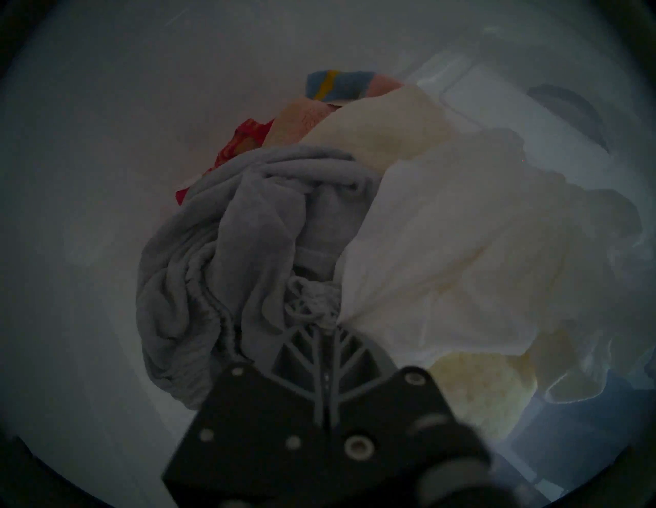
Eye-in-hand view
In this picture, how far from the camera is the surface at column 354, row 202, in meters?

0.159 meters

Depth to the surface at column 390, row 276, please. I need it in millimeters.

135 millimeters

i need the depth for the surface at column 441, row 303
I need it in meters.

0.131 meters

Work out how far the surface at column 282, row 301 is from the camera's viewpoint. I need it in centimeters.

13.7 centimeters

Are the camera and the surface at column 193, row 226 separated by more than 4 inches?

Yes

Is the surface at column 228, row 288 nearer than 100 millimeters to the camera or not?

No

